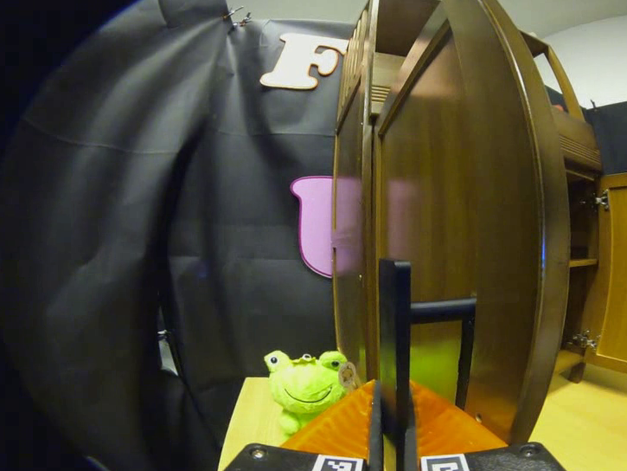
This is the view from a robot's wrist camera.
Operator: For this photo, is the green plush frog at (306,384) or point (281,322) closer to the camera?
Robot: green plush frog at (306,384)
Operator: Estimate the distance from the camera to point (287,285). [mm] Leave out the unit.
Robot: 712
Operator: Along the viewing direction, how far away is point (192,377) (mm)? Leave out the unit.
Robot: 566
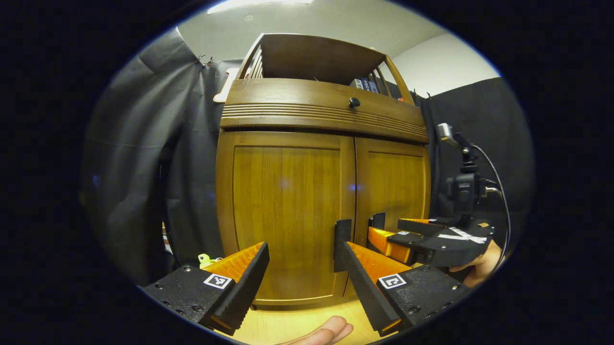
Operator: For this photo, is the black knob at (354,102) or point (194,171) closer to the camera?
Robot: black knob at (354,102)
Operator: Estimate the distance from the camera to point (298,86). [mm] Leave out the unit.
Robot: 293
Operator: Along the viewing direction, how far away is point (238,100) (mm)? Leave out the unit.
Robot: 261
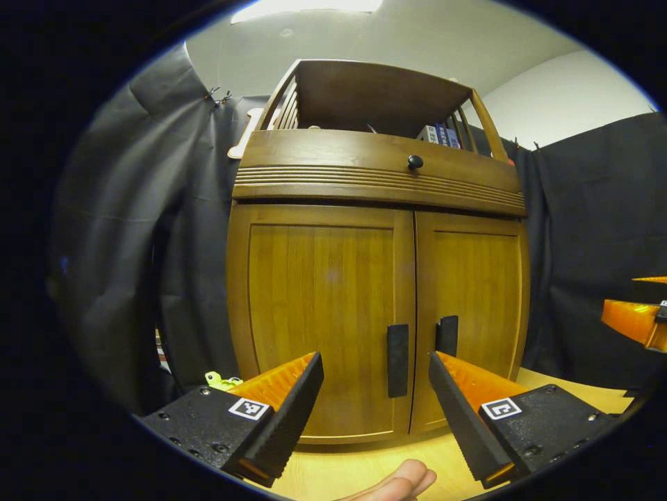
Operator: Estimate the distance from the camera to the round knob at (414,162). [mm] Leave out the unit.
Robot: 307
Operator: Along the viewing direction, how far away is point (394,202) (mm)? Leave out the unit.
Robot: 316
